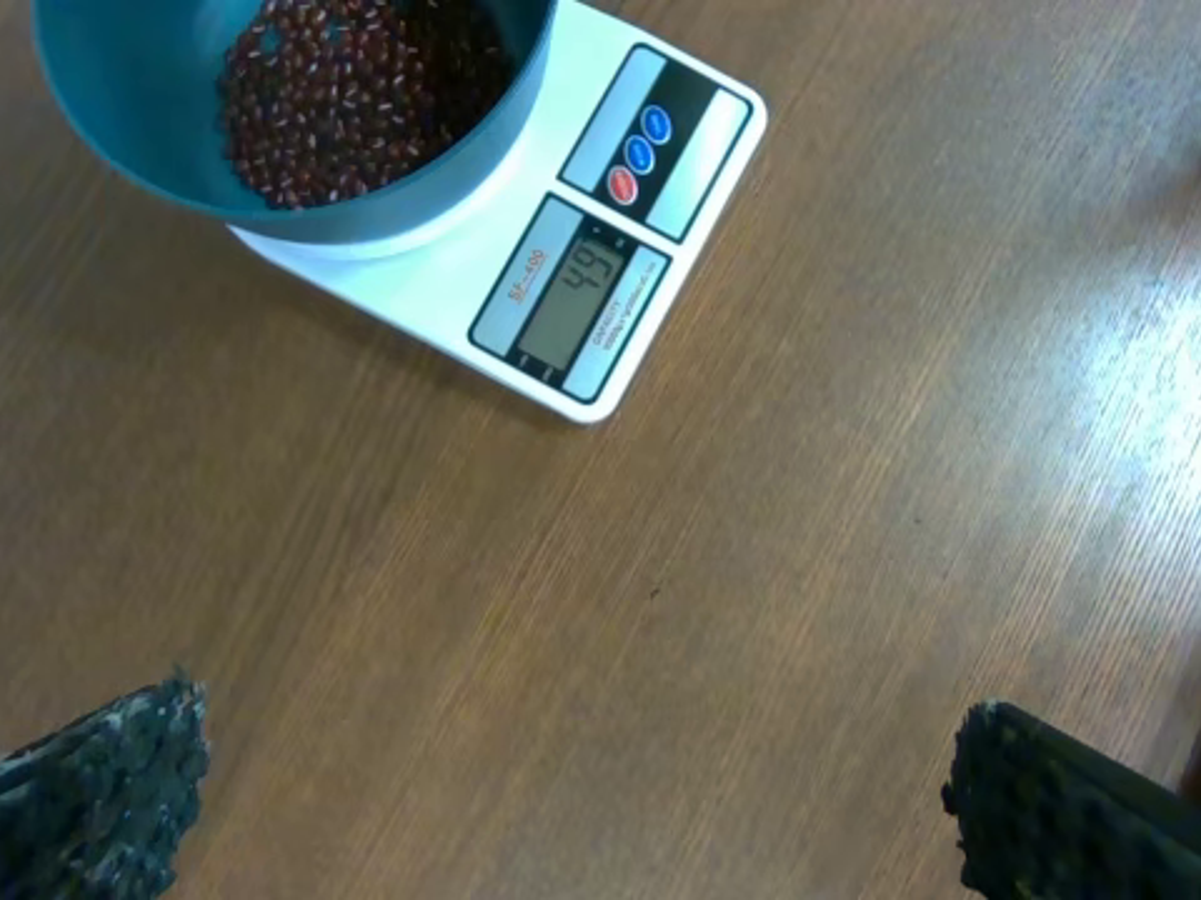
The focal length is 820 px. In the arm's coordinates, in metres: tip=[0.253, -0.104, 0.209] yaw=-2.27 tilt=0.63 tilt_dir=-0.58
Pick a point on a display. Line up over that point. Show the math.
Display: at (586, 276)
Going straight down, the gripper lands at: (639, 638)
Offset right in the picture ~ -0.020 m
Offset up in the picture ~ 0.139 m
Picture right, in the arm's axes = (cos(yaw), sin(yaw)) = (cos(-2.27), sin(-2.27)) = (-0.644, -0.765)
Picture up, in the arm's axes = (-sin(yaw), cos(yaw)) = (0.765, -0.644)
Move = offset right * picture right + offset up * picture up = -0.020 * (-0.644, -0.765) + 0.139 * (0.765, -0.644) = (0.119, -0.074) m
New position = tip + move = (0.253, -0.104) + (0.119, -0.074) = (0.372, -0.178) m
Length of the move = sqrt(0.119**2 + (-0.074)**2) = 0.140 m
Lined up before moving (within 0.02 m)? 0.140 >= 0.02, so no
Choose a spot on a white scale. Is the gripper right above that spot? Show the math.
White scale: at (531, 283)
Going straight down, the gripper lands at: (639, 638)
Offset right in the picture ~ -0.040 m
Offset up in the picture ~ 0.135 m
Picture right, in the arm's axes = (cos(yaw), sin(yaw)) = (cos(-2.27), sin(-2.27)) = (-0.644, -0.765)
Picture up, in the arm's axes = (-sin(yaw), cos(yaw)) = (0.765, -0.644)
Move = offset right * picture right + offset up * picture up = -0.040 * (-0.644, -0.765) + 0.135 * (0.765, -0.644) = (0.129, -0.056) m
New position = tip + move = (0.253, -0.104) + (0.129, -0.056) = (0.382, -0.160) m
Length of the move = sqrt(0.129**2 + (-0.056)**2) = 0.141 m
Lined up (within 0.02 m)? 0.141 >= 0.02, so no
